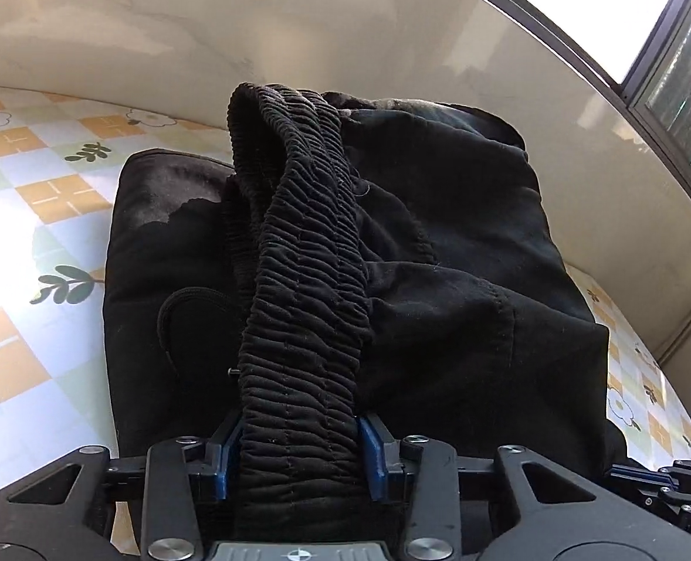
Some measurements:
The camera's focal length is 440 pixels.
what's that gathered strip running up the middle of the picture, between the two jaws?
it looks like the elastic waistband of a piece of clothing.
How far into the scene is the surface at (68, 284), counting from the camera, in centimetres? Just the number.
20.6
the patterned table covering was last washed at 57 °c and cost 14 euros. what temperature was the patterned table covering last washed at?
it was last washed at 57 °c.
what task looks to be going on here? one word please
folding
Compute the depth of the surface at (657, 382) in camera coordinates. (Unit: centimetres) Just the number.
52.8
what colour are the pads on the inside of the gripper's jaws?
dark blue
